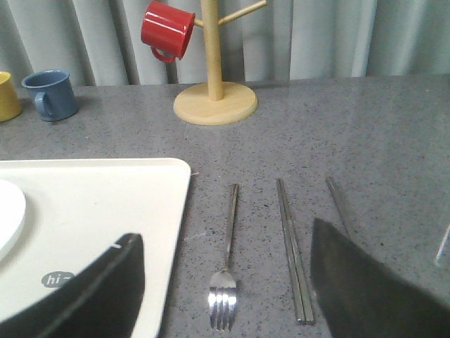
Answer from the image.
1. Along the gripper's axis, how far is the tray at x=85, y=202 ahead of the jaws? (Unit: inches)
11.1
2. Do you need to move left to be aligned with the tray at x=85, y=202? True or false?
True
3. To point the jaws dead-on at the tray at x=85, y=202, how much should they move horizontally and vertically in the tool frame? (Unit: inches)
left: 6.8 / down: 5.0
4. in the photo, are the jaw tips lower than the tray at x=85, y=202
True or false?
True
